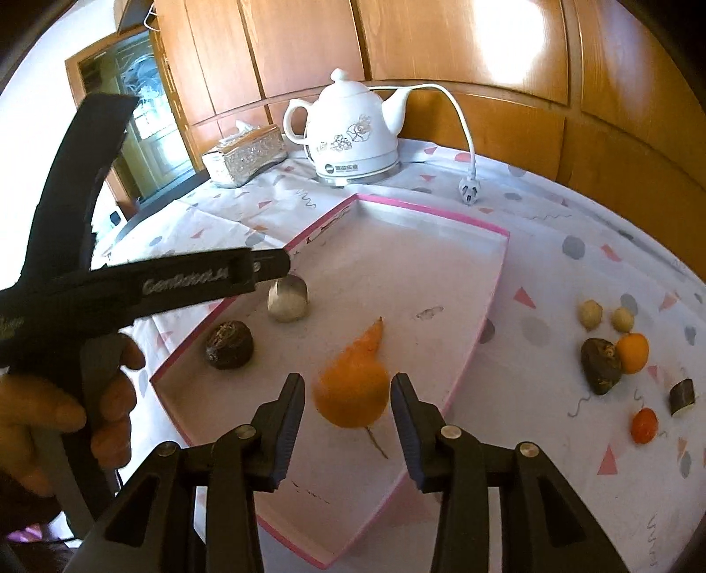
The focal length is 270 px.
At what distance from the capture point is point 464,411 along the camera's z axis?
155 mm

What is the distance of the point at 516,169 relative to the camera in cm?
31.8

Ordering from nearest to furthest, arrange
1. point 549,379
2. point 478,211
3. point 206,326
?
point 549,379
point 206,326
point 478,211

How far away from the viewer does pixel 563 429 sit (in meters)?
0.129

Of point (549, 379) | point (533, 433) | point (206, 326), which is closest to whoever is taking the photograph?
point (533, 433)

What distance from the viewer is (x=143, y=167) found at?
256.8 cm

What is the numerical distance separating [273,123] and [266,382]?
0.769 m

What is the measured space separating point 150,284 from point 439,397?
0.168 m

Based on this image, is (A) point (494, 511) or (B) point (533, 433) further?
(B) point (533, 433)

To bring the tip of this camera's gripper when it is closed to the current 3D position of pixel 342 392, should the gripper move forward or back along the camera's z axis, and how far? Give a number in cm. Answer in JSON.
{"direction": "back", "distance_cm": 3.0}

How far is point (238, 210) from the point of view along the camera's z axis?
0.422 metres

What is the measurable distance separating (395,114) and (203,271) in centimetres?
39.0

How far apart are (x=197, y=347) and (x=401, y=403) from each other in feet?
0.587

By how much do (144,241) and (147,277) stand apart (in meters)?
0.532

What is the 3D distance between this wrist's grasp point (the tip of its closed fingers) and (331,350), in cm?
7.2

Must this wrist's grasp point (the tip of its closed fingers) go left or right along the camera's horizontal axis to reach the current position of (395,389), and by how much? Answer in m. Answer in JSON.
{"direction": "right", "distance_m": 0.019}

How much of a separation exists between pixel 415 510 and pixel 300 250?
24.4 cm

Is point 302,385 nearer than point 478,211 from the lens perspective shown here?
Yes

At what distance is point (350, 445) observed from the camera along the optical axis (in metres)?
0.151

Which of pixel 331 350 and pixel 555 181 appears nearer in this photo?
pixel 331 350

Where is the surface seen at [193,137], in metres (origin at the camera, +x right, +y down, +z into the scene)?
(-0.768, -0.849, 1.002)

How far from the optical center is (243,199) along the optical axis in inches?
17.85

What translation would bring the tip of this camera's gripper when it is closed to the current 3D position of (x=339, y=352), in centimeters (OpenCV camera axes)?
(-0.7, -0.3, 6.9)

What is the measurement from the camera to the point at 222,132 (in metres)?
0.829

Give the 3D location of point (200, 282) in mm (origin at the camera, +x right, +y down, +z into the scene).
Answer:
(-50, -8, 83)

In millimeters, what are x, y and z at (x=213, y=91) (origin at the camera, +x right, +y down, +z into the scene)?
(-498, -805, 680)

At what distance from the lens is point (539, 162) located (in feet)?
1.002
